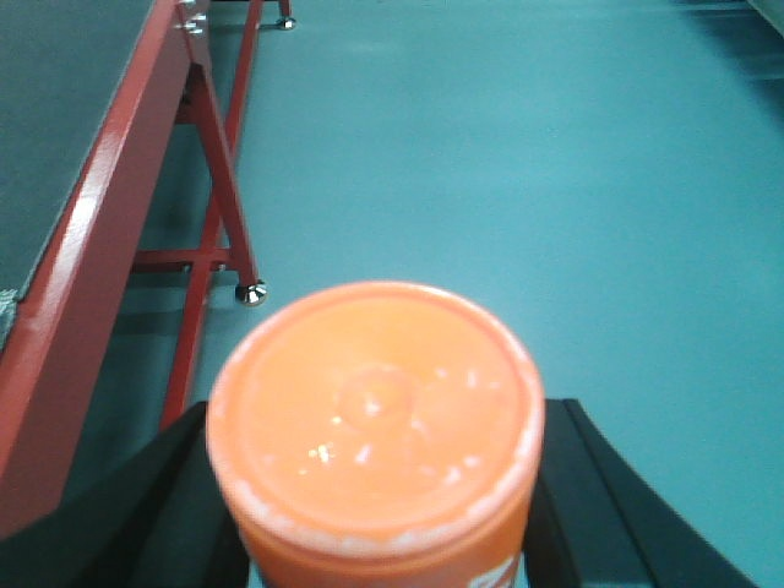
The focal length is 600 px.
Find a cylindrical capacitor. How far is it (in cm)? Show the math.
Position in the image: (376, 418)
Endpoints: (206, 434), (543, 434)
Size in pixels = 543 - 206 = 337 px
True size: about 5.3 cm
Depth = focal length * true size / size in pixels = 600 * 5.3 / 337 = 9.4 cm
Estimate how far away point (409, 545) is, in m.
0.082
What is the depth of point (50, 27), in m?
0.825
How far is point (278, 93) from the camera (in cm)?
211.4
